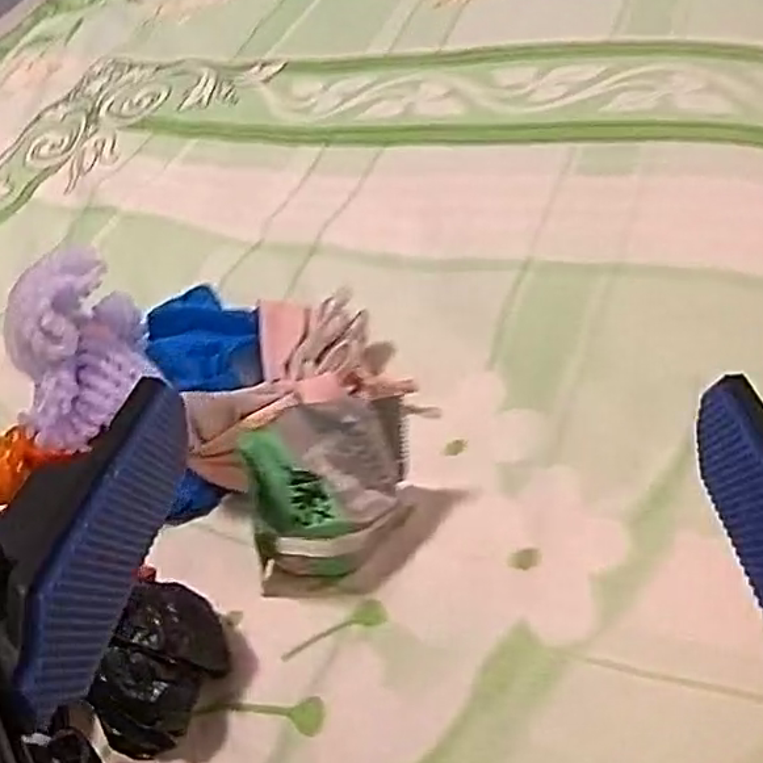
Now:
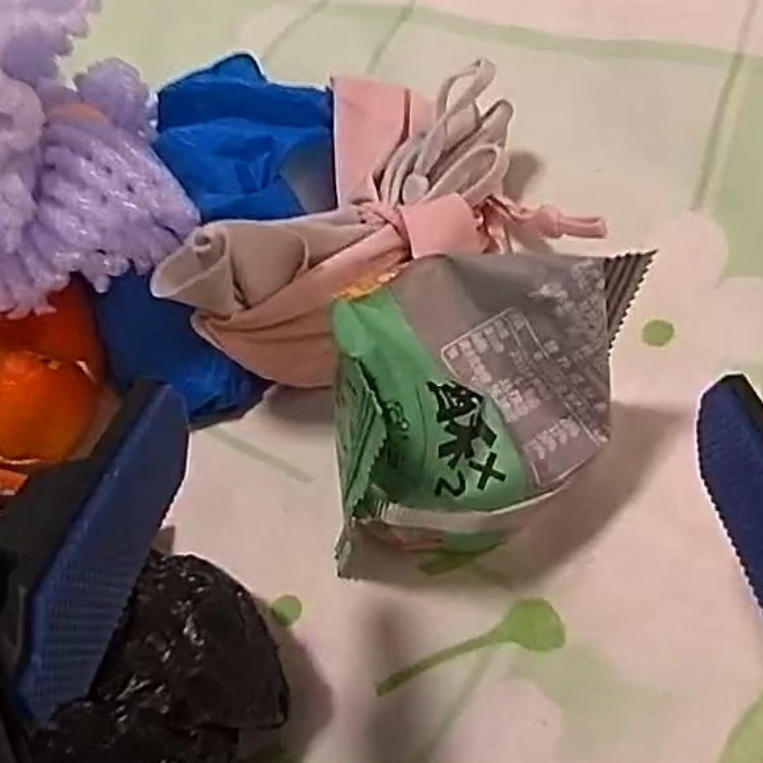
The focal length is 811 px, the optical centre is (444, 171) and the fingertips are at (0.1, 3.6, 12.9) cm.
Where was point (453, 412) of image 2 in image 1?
[299, 481]
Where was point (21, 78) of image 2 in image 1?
[63, 312]
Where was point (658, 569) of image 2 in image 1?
[442, 578]
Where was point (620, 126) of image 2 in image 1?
[445, 317]
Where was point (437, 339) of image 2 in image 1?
[299, 448]
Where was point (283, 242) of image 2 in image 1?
[223, 402]
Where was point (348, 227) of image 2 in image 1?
[266, 395]
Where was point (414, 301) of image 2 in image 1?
[285, 428]
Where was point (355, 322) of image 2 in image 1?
[252, 440]
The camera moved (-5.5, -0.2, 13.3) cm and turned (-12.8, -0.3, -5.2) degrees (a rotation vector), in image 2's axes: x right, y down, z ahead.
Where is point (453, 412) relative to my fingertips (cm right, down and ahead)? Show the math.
In image 1: (299, 481)
Lens distortion: too large to triangulate
Depth ≈ 13.6 cm
Right of the camera ≈ 0.2 cm
Down from the camera ≈ 4.2 cm
Offset = (right, down, depth) − fingertips = (0.2, 4.2, 13.6) − (0.1, 3.6, 12.9) = (0.1, 0.6, 0.7) cm
Between the fingers? maybe
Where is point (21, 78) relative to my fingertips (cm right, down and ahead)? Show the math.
In image 1: (63, 312)
Lens distortion: too large to triangulate
Depth ≈ 17.8 cm
Right of the camera ≈ -10.3 cm
Down from the camera ≈ -2.3 cm
Offset = (right, down, depth) − fingertips = (-10.3, -2.3, 17.8) − (0.1, 3.6, 12.9) = (-10.4, -5.9, 4.9) cm
Between the fingers? no
